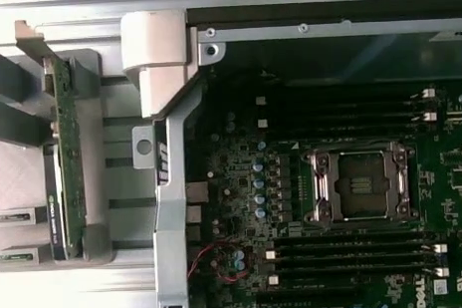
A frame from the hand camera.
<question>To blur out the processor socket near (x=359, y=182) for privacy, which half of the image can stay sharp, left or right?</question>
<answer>left</answer>
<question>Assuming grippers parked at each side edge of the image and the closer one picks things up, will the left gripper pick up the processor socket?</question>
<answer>no</answer>
